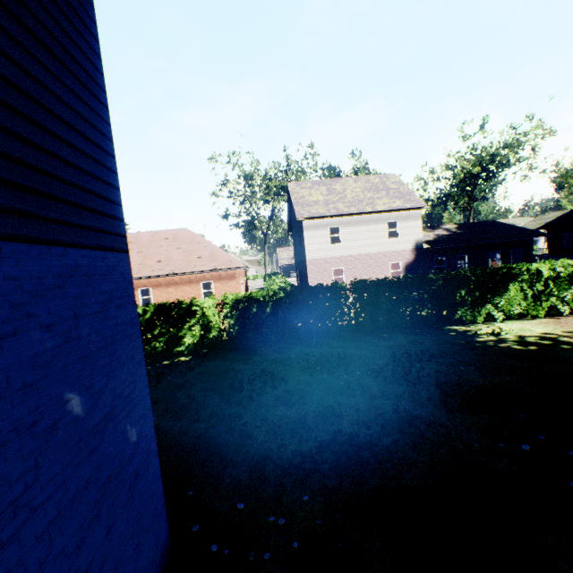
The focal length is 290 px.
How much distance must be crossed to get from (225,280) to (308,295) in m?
13.5

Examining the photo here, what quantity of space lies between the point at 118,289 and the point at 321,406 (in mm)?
5076

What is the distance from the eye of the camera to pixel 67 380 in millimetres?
2033

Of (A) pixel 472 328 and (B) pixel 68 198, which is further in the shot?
(A) pixel 472 328

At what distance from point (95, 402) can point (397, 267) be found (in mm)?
30254

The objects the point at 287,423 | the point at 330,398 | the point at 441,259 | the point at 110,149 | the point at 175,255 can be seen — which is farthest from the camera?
the point at 441,259

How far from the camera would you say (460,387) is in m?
6.50

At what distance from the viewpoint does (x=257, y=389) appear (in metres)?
7.61

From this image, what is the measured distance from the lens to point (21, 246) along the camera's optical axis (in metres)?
1.77

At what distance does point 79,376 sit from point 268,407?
5.04 metres

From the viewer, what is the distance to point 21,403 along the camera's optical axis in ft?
5.41

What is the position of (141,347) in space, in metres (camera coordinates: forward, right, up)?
(3.19, -1.62, -0.68)

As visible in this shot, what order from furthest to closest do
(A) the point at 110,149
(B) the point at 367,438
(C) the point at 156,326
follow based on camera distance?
(C) the point at 156,326
(B) the point at 367,438
(A) the point at 110,149

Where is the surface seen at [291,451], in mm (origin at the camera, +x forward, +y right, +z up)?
(4953, 85, -2856)

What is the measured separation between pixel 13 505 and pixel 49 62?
9.82 feet

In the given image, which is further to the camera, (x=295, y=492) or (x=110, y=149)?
(x=295, y=492)

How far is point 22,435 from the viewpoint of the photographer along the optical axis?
164cm

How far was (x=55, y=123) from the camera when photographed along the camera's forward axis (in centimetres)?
220

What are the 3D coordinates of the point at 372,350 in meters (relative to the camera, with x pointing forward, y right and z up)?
(9.84, 2.97, -2.20)

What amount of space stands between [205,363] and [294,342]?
142 inches

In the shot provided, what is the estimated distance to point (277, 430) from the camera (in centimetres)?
564

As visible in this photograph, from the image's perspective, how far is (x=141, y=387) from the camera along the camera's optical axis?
10.2ft

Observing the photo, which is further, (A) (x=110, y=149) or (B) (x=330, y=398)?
(B) (x=330, y=398)
